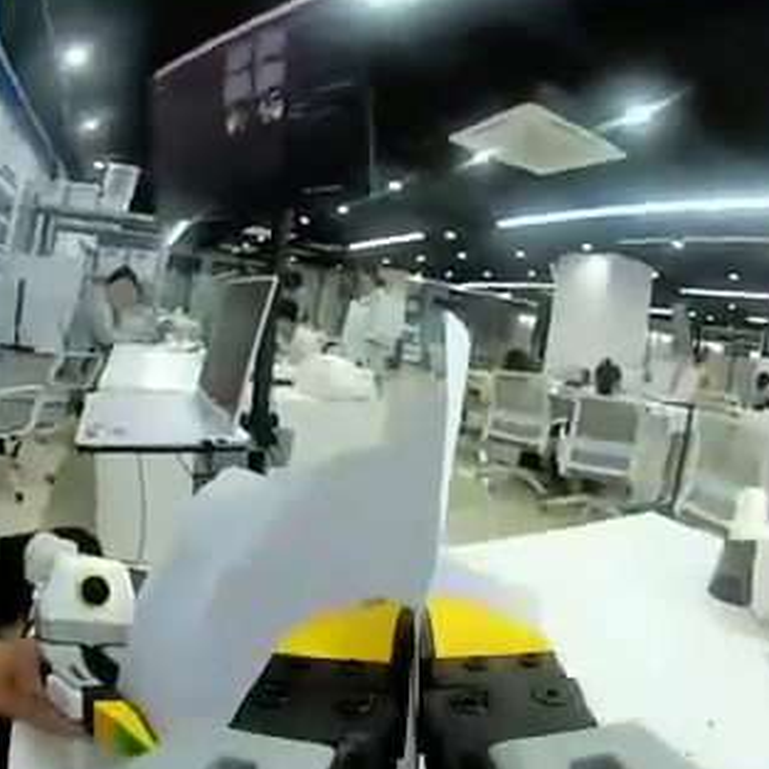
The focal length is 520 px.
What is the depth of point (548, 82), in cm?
277.9
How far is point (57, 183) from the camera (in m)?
3.735
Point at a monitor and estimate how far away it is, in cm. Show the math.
Location: (247, 299)
Edges: (216, 405), (252, 279)
Apparent size = √((252 - 216)² + (405 - 279)²) = 131 px
Physical size ≈ 22.4 cm
Distance = focal length × physical size / apparent size = 520 × 22.4 / 131 = 88.9 cm
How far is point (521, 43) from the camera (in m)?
2.446
